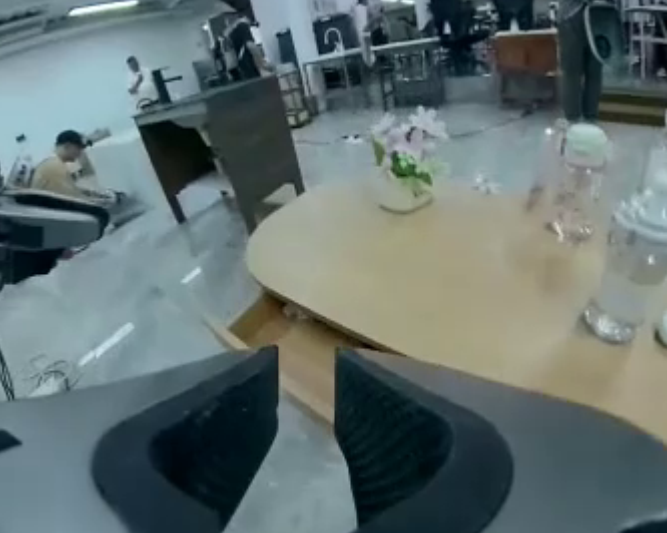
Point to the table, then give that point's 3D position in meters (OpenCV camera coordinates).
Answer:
(513, 281), at (0.273, 0.031, 0.433)

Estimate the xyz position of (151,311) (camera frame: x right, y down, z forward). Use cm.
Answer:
(-78.6, 22.3, 120.8)

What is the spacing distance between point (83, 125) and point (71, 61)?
3.924ft

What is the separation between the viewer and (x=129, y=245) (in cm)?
174.9

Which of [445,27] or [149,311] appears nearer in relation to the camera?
[149,311]

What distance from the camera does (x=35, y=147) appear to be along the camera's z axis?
3.422 metres

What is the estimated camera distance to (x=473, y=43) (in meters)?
3.029

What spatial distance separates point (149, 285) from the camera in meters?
1.361

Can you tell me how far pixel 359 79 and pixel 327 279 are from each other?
164.69 inches

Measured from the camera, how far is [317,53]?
141.10 inches

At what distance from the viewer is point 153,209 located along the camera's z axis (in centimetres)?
218.2

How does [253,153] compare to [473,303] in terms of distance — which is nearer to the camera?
[473,303]

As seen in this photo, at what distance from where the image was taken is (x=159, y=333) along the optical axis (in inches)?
43.24

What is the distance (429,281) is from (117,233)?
7.557 ft

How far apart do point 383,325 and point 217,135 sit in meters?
1.070

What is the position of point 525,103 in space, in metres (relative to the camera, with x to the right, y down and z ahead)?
(2.053, -1.600, 2.578)

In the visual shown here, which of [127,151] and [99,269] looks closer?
[99,269]

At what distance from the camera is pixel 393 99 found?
3.456 metres
